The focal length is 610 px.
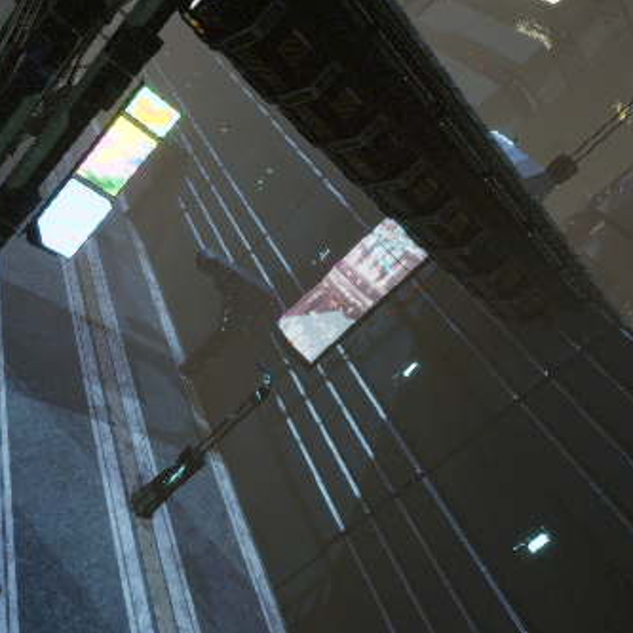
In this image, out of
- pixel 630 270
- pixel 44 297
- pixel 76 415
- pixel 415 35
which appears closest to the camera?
pixel 415 35

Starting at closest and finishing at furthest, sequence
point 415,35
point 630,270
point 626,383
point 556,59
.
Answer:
point 415,35 → point 626,383 → point 630,270 → point 556,59

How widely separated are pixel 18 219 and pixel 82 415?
9443 mm

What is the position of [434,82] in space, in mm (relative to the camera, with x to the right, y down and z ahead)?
(1844, -3820, 10335)

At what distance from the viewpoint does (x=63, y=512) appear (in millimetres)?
13870

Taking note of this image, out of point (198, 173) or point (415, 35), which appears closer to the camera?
point (415, 35)

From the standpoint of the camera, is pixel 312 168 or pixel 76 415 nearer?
pixel 76 415

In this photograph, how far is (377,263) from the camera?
20792mm

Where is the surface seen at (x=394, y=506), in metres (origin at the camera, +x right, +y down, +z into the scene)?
(1.99, 5.15, 17.03)

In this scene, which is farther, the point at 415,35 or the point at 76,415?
the point at 76,415

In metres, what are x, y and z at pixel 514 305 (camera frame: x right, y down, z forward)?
(4.68, -0.28, 15.77)

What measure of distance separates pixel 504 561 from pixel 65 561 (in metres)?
10.2

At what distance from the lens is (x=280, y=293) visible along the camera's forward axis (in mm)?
23095

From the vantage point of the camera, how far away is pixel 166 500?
1590cm

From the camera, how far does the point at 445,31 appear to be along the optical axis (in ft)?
134

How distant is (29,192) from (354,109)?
5.31 m

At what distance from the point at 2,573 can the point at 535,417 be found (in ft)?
41.7

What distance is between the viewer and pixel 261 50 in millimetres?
8937

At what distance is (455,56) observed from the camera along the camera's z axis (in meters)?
41.4

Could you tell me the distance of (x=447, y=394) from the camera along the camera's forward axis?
17.7 m

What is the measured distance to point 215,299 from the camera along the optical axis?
25195 millimetres

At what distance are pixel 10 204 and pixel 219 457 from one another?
568 inches

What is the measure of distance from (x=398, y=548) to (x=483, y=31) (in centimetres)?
3326
